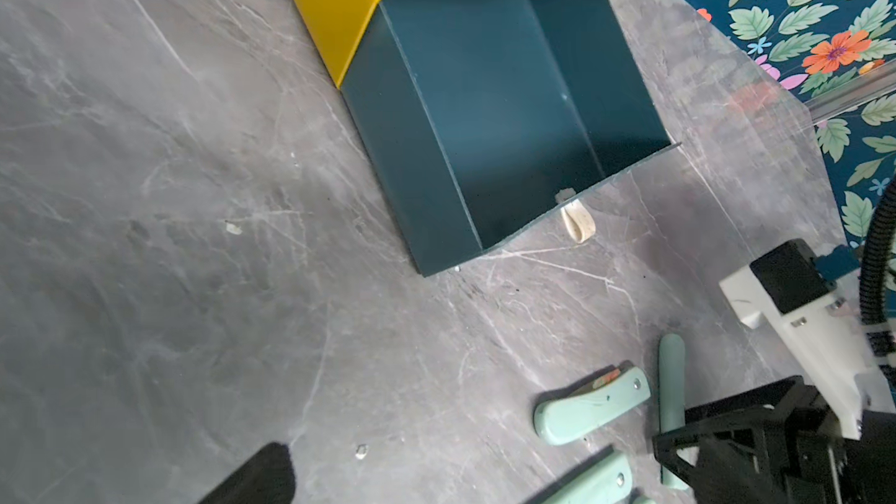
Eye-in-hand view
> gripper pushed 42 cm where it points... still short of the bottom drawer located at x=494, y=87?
No
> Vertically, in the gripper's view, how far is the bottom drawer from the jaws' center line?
Up 4.0 cm
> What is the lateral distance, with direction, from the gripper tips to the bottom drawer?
Left 0.5 cm
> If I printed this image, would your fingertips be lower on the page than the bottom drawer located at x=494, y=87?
Yes
